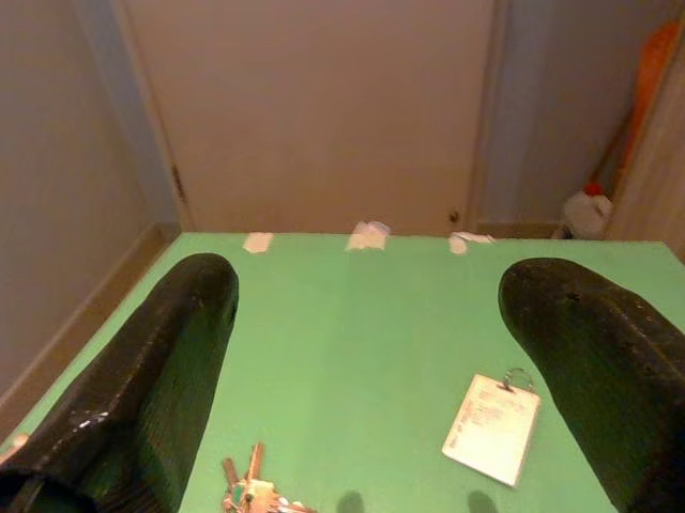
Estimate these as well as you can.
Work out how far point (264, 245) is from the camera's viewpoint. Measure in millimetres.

548 millimetres

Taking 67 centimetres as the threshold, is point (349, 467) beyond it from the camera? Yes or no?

no

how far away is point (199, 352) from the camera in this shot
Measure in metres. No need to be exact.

0.08 metres

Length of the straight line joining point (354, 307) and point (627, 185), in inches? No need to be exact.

27 inches

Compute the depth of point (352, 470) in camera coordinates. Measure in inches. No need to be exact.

12 inches

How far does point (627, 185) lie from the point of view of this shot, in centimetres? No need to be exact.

83 centimetres

